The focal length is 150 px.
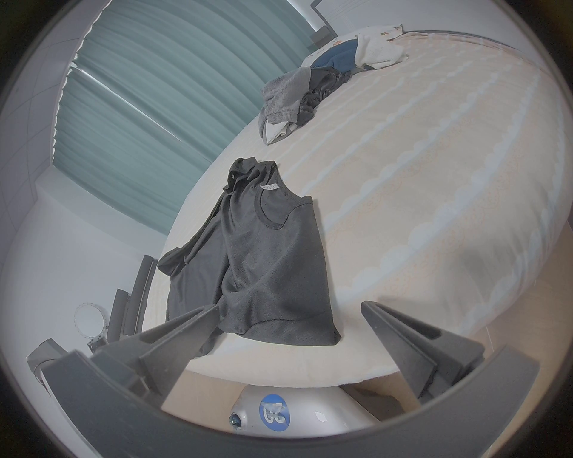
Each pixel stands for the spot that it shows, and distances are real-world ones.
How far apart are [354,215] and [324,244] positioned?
4.3 cm

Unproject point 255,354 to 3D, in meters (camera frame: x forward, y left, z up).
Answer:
(0.151, 0.036, -0.148)

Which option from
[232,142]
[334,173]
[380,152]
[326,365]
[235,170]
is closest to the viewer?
[326,365]

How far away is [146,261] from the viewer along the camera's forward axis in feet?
6.032

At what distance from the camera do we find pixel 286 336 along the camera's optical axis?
12.5 cm

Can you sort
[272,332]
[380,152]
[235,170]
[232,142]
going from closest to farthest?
[272,332] < [380,152] < [235,170] < [232,142]

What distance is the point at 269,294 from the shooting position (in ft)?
0.448

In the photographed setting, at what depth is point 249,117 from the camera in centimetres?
130.7

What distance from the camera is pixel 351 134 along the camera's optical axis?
0.688 ft

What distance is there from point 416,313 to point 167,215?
269.8 centimetres

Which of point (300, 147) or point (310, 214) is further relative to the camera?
point (300, 147)

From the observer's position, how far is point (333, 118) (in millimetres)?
267

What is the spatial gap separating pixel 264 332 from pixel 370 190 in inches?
7.16

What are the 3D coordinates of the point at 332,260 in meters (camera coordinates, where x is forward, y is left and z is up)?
(0.144, -0.045, -0.030)

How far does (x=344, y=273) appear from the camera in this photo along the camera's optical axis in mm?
131

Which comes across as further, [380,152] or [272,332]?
[380,152]

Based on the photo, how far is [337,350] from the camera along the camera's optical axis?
106 mm

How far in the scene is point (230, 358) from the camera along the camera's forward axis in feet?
0.558

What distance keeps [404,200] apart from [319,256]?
0.097 metres

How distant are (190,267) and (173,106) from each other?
167.3cm

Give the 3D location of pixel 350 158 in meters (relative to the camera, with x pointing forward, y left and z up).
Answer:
(0.188, -0.087, 0.096)

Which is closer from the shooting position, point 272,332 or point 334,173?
point 272,332

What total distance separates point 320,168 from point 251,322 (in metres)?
0.222
